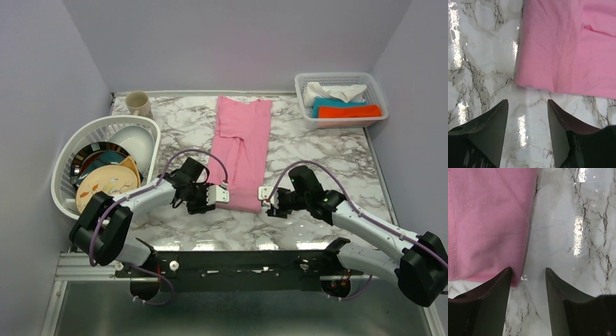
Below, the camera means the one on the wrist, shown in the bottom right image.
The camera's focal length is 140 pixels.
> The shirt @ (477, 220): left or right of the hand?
left
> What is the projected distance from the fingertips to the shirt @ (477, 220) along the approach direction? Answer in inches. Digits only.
0.7
